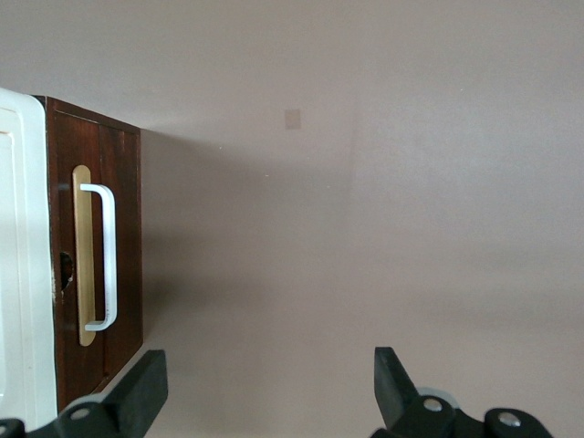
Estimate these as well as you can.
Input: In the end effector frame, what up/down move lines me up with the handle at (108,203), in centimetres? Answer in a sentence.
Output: Looking through the wrist camera, the vertical separation between the gripper's forward line and the handle at (108,203) is 3.6 centimeters up.
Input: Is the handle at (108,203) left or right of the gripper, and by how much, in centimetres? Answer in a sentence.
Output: Seen from the wrist camera, the handle at (108,203) is offset from the fingertips by 19.6 centimeters to the left.
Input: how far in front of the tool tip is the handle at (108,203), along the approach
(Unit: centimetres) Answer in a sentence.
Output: The fingertips would draw level with the handle at (108,203) after a forward move of 24.3 centimeters.
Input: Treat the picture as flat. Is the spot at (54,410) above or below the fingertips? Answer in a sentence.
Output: The spot at (54,410) appears below the fingertips in the picture.
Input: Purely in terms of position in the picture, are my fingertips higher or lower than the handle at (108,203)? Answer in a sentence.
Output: The fingertips are lower in the picture.
